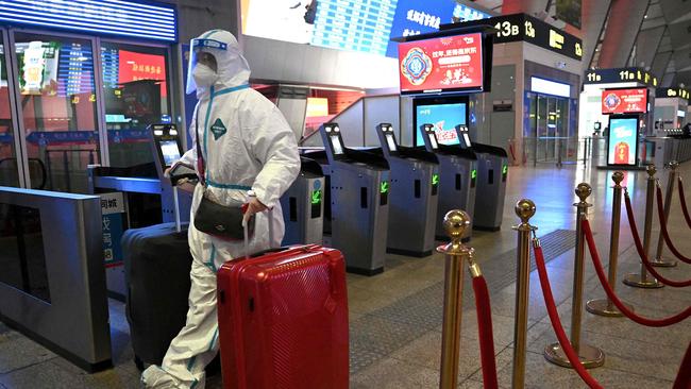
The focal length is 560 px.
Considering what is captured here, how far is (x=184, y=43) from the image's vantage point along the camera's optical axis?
8.34 m

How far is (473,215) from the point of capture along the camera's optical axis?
6.89m

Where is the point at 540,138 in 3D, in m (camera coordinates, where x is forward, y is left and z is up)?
(17.72, -6.22, 1.78)

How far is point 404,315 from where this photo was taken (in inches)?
154

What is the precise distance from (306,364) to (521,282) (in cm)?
94

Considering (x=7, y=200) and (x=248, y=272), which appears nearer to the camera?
(x=248, y=272)

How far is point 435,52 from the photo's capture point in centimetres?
984

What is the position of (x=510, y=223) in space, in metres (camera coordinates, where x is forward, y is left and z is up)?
(7.46, -2.22, -0.39)

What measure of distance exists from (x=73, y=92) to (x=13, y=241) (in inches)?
184

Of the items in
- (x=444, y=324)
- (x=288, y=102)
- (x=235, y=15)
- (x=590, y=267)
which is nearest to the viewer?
(x=444, y=324)

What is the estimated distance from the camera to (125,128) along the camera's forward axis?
27.0 feet

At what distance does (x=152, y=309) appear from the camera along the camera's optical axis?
9.22 ft

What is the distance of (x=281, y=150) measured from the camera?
2.52 meters

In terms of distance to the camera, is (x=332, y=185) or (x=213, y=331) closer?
(x=213, y=331)

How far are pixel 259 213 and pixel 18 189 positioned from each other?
5.83 ft

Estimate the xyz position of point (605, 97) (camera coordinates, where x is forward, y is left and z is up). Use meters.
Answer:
(19.22, -8.98, 3.36)

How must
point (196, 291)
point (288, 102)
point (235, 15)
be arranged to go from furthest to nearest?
1. point (288, 102)
2. point (235, 15)
3. point (196, 291)

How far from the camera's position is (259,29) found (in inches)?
597

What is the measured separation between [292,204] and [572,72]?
1920 centimetres

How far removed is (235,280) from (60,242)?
1.38 meters

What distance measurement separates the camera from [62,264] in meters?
3.04

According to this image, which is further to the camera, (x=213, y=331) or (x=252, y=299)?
(x=213, y=331)

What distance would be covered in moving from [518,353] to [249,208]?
128 centimetres
